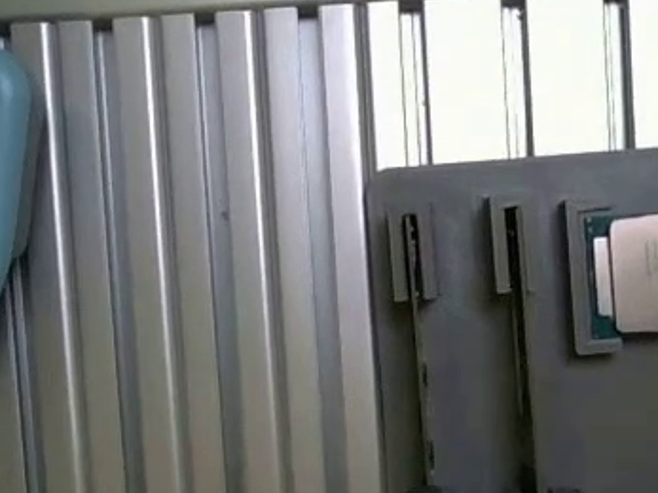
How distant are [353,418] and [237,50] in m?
0.151

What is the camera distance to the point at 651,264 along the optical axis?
0.257 m

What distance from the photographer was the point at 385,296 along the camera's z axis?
290 mm

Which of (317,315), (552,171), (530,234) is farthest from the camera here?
(317,315)

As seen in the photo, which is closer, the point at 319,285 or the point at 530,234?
the point at 530,234

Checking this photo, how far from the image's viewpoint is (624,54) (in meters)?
0.284

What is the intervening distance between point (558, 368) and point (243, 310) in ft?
0.410

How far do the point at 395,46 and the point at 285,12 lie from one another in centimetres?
4.5

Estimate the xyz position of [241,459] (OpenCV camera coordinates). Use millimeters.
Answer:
(-34, 85, 299)

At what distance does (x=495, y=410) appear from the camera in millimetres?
277

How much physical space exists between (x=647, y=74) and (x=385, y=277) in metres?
0.129

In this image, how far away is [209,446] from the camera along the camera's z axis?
301mm

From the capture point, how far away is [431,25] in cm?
29.3

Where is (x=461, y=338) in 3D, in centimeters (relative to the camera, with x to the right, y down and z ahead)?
(5.1, 3.5, 28.1)

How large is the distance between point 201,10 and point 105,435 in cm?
17.2

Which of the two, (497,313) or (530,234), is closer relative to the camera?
(530,234)

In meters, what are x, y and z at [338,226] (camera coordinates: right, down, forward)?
(0.004, -0.008, 0.296)

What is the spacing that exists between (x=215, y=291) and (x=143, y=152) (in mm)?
61

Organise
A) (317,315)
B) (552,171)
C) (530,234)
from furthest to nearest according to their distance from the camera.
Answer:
(317,315) > (552,171) > (530,234)

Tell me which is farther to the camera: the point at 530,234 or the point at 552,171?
the point at 552,171

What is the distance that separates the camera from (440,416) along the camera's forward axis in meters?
0.281

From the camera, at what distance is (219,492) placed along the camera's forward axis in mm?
299

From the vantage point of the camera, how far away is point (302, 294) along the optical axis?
0.298 metres
